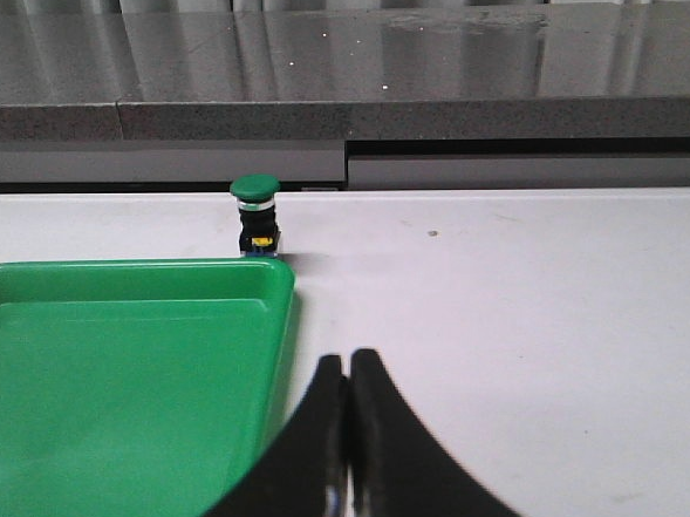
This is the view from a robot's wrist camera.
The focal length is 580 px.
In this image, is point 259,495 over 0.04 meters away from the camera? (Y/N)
Y

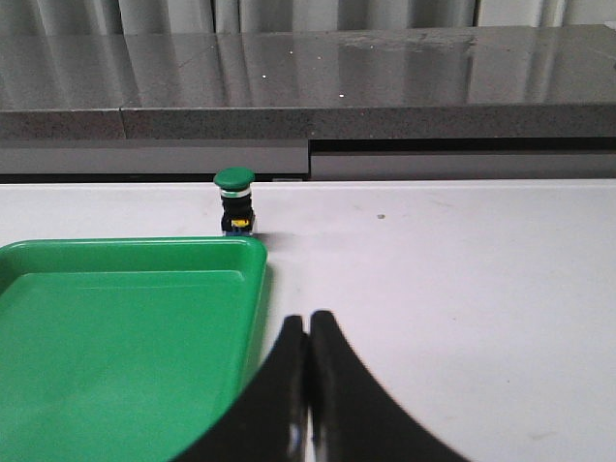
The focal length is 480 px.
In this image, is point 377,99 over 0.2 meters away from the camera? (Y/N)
Y

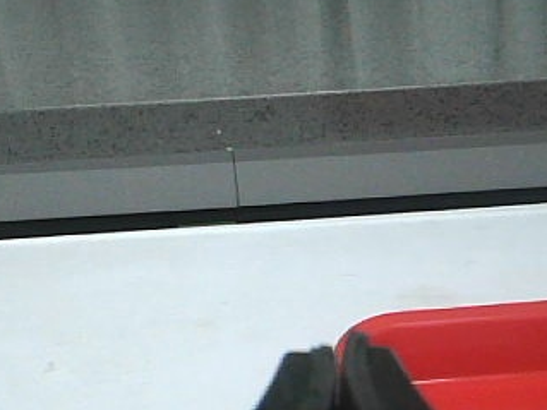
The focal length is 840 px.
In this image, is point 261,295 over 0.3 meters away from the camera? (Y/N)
Y

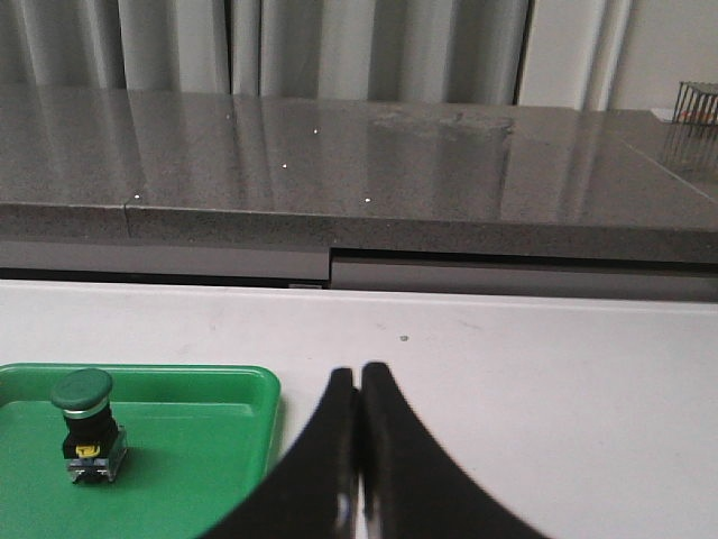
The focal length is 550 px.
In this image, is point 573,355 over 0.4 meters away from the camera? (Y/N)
Y

